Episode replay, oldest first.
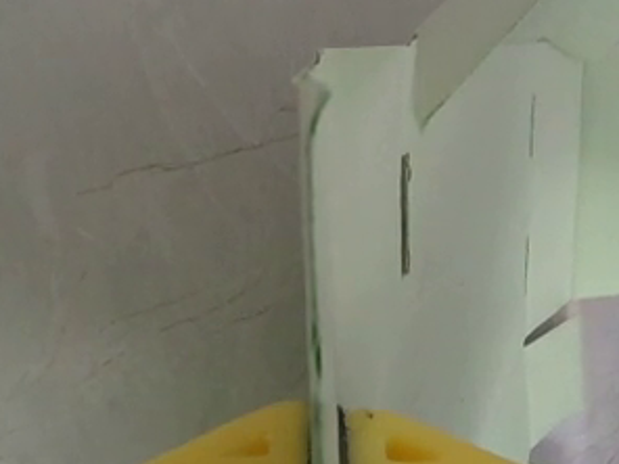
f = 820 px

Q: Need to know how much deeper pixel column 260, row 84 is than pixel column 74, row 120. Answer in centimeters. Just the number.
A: 3.4
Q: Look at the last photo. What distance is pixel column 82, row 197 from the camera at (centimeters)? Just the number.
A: 14.8
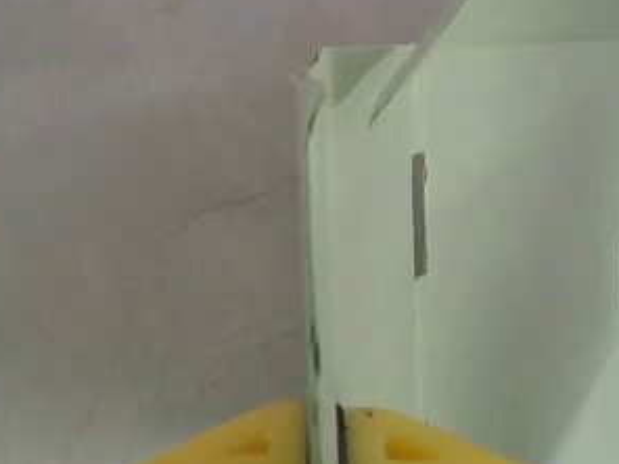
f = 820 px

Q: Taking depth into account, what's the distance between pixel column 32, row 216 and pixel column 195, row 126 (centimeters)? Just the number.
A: 4.1
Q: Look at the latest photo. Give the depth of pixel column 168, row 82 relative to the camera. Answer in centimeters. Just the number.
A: 17.4
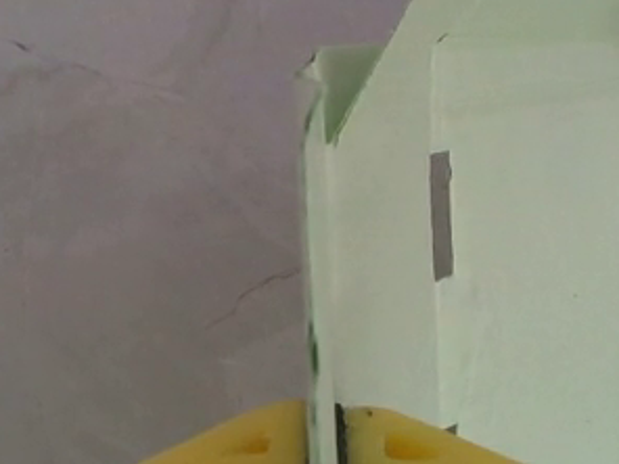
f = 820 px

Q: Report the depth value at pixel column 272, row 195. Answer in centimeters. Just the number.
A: 17.4
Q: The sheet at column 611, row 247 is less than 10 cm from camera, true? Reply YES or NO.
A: NO
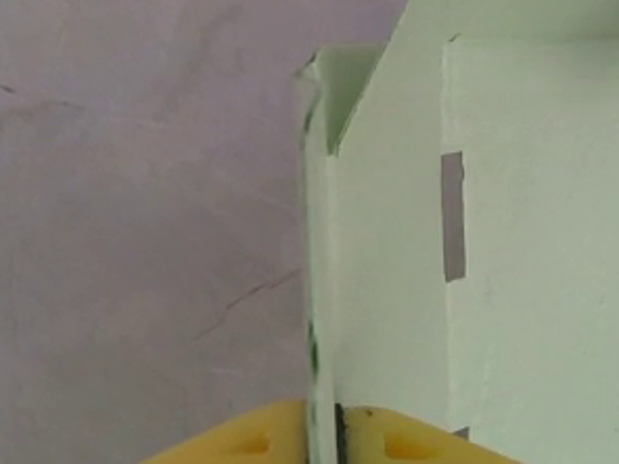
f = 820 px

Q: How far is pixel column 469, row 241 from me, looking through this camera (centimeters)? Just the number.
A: 13.8
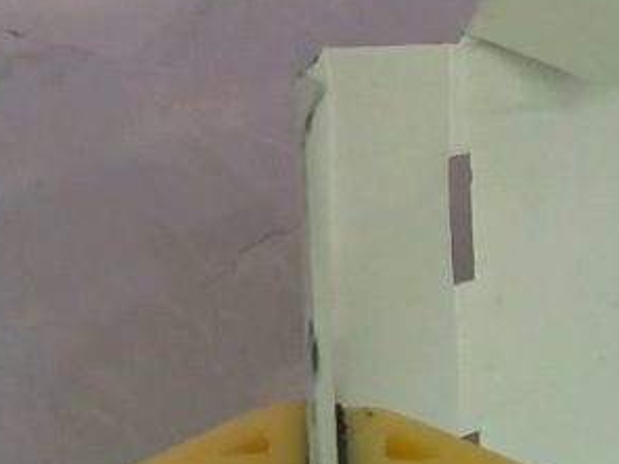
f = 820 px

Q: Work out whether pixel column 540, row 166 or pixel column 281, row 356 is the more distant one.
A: pixel column 281, row 356
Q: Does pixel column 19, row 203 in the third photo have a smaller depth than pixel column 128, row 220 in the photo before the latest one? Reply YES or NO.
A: YES
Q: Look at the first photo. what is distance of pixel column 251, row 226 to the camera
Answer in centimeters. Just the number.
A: 18.2
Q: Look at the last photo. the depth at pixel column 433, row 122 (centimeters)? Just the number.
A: 11.9
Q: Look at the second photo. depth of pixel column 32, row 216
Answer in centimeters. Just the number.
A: 15.3
